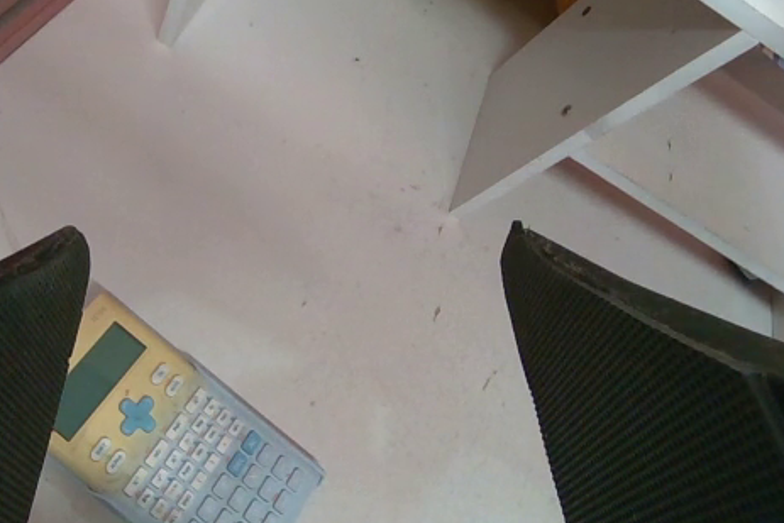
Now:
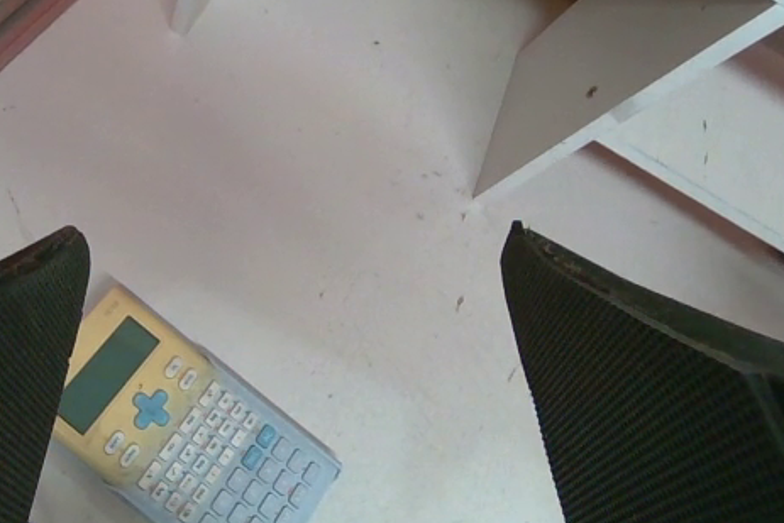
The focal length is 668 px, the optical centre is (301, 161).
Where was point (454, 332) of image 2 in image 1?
[432, 342]
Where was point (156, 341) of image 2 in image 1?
[143, 347]
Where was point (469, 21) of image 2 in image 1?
[445, 41]
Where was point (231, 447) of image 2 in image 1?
[216, 454]
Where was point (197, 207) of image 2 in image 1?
[182, 215]
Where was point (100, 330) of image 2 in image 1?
[87, 336]
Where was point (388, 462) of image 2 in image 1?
[369, 469]
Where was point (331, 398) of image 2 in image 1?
[313, 406]
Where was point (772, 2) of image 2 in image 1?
[738, 29]
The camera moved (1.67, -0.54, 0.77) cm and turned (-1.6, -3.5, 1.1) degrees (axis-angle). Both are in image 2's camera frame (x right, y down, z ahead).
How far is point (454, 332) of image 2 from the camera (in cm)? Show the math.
In image 1: (432, 342)
Lens distortion: small
With the camera's turn undone = (432, 342) rotated by (1.6, 3.5, -1.1) degrees = (477, 322)
Disparity in x = 477 - 454 = 23 px
Pixels from centre = 477 - 301 = 176 px
Depth = (focal length × move right - pixels from centre × move ahead) / disparity = (668 × 1.67 - 176 × 0.77) / 23 = (1115.56 - 135.52) / 23 = 980.04 / 23 = 42.6 cm
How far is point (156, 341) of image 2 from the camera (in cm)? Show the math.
In image 1: (143, 347)
Lens distortion: small
With the camera's turn undone = (143, 347) rotated by (1.6, 3.5, -1.1) degrees = (190, 327)
Disparity in x = 190 - 156 = 34 px
Pixels from centre = 190 - 301 = -111 px
Depth = (focal length × move right - pixels from centre × move ahead) / disparity = (668 × 1.67 - (-111) × 0.77) / 34 = (1115.56 - (-85.47)) / 34 = 1201.03 / 34 = 35.3 cm
